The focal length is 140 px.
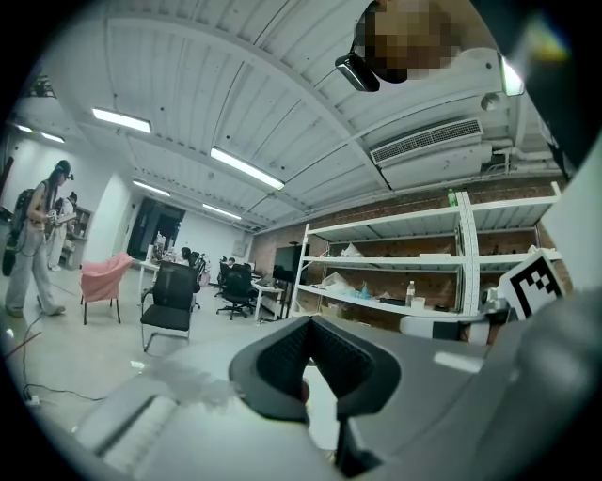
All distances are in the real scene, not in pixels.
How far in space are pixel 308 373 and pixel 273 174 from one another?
2697mm

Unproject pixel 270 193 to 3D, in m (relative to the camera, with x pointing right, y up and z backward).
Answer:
(-0.603, 0.883, -2.403)

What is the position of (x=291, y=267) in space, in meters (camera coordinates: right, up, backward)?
(-0.239, -0.430, -2.520)

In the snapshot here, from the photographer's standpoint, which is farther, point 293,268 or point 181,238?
point 181,238

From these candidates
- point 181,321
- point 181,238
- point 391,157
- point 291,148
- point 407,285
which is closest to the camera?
point 181,321

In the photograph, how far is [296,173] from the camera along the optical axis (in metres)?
2.21

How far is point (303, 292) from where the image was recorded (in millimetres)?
2692

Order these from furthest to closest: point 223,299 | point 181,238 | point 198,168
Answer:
point 181,238 > point 223,299 > point 198,168

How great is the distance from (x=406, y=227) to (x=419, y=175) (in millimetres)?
698

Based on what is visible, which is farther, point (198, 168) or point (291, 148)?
point (198, 168)

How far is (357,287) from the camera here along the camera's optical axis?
1.89 metres

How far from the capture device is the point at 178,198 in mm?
3324

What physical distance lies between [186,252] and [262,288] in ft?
5.64

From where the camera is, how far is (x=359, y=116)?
114.1cm

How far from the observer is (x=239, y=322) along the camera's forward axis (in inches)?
90.48

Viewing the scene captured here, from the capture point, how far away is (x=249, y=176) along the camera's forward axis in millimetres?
2455

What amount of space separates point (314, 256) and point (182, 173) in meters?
3.58

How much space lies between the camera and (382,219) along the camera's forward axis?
1.27 meters

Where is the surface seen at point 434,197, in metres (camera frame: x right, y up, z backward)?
(1.635, 0.580, -1.373)

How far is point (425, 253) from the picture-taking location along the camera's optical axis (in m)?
1.33

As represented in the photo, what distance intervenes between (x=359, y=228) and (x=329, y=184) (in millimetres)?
1190

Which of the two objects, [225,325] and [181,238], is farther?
[181,238]

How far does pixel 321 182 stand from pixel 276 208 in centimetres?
170.2
